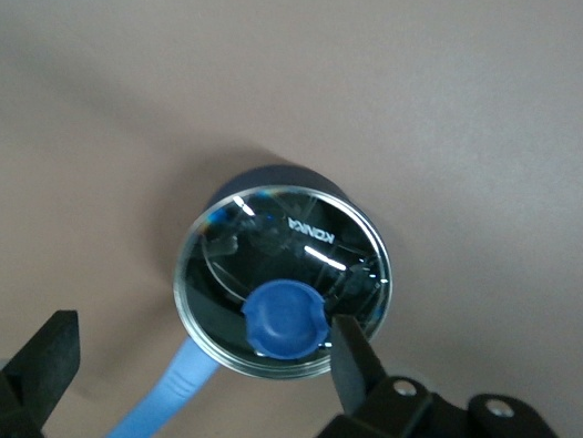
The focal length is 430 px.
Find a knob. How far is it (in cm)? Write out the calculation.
Pixel: (286, 317)
Edge pixels: (279, 280), (292, 360)
Size in the image = √((292 − 279)² + (360 − 280)²) = 81 px
True size ≈ 5.5 cm
Distance from the camera = focal length × true size / size in the image = 430 × 5.5 / 81 = 29.2 cm
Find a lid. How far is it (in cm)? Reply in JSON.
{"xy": [319, 245], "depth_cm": 36.4}
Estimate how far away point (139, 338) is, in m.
0.458
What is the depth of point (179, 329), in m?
0.453
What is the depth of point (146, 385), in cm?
47.4
